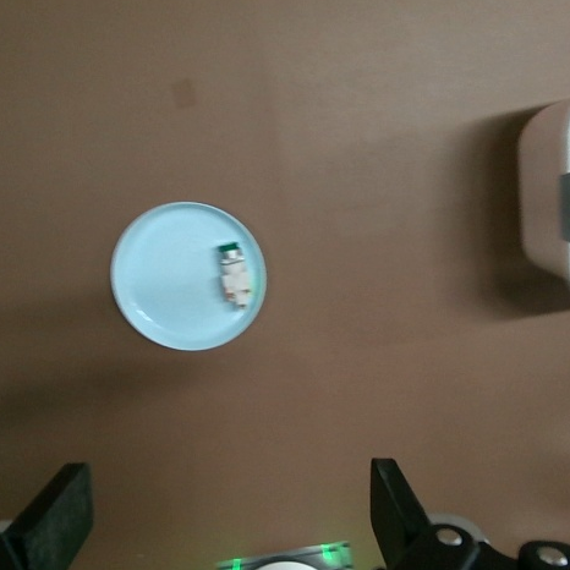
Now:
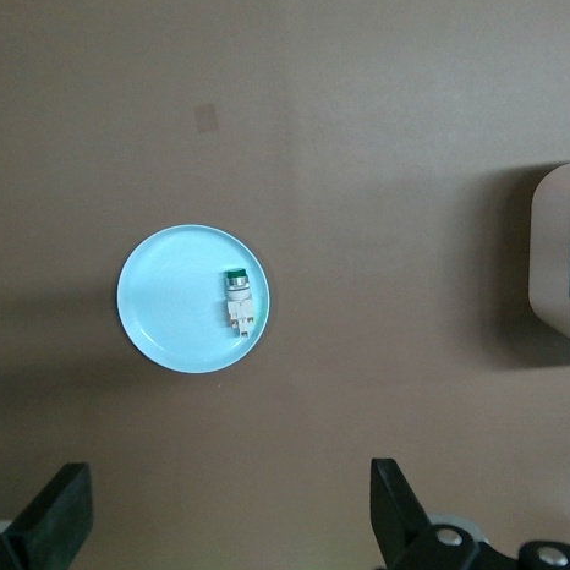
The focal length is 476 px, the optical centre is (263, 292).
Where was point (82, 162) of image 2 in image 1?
[64, 150]
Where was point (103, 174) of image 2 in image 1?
[86, 160]
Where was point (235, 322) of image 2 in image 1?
[232, 295]
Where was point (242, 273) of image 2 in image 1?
[235, 246]
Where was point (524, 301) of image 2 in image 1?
[518, 248]
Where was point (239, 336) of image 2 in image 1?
[237, 310]
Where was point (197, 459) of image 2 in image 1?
[208, 435]
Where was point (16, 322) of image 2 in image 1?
[16, 317]
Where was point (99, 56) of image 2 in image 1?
[70, 41]
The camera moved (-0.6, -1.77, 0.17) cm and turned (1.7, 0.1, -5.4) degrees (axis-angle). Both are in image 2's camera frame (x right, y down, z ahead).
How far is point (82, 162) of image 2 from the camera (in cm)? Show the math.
Match in image 1: (64, 150)
Lens distortion: small
With the camera's turn undone = (64, 150) rotated by (-1.7, -0.1, 5.4) degrees = (78, 147)
Disparity in y = 147 - 162 = -15 px
Pixels from centre = 147 - 292 = -145 px
Depth = (focal length · move down - pixels from centre · move ahead) / disparity = (476 · (-1.77) - (-145) · 0.17) / (-15) = (-842.52 - (-24.65)) / (-15) = -817.87 / (-15) = 54.5 cm
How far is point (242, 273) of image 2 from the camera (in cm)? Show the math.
Match in image 1: (235, 246)
Lens distortion: small
With the camera's turn undone = (235, 246) rotated by (-1.7, -0.1, 5.4) degrees = (238, 258)
Disparity in y = 258 - 273 = -15 px
Pixels from centre = 258 - 292 = -34 px
Depth = (focal length · move down - pixels from centre · move ahead) / disparity = (476 · (-1.77) - (-34) · 0.17) / (-15) = (-842.52 - (-5.78)) / (-15) = -836.74 / (-15) = 55.8 cm
